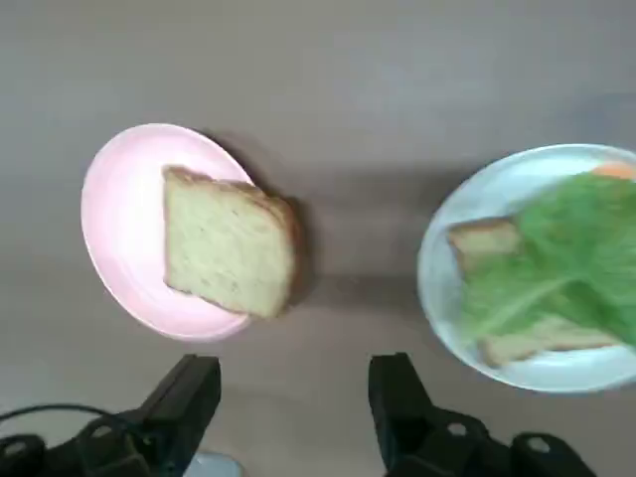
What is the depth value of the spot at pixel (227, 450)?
434 millimetres or so.
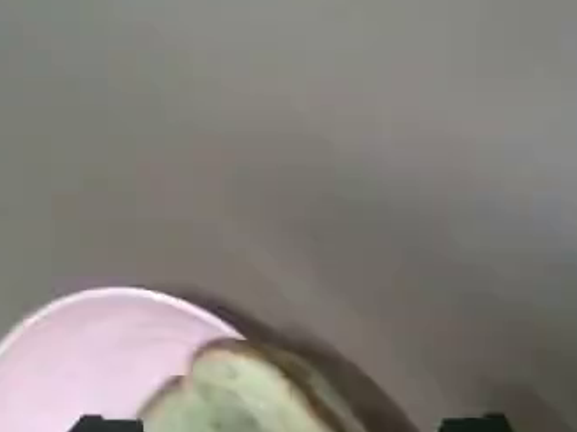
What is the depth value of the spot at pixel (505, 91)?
223 millimetres or so.
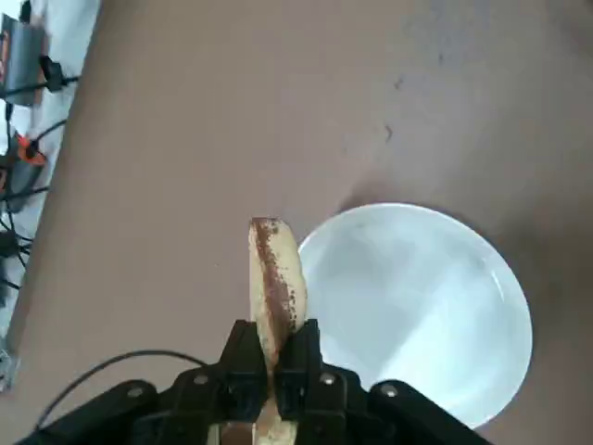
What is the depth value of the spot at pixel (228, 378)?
108 millimetres or so.
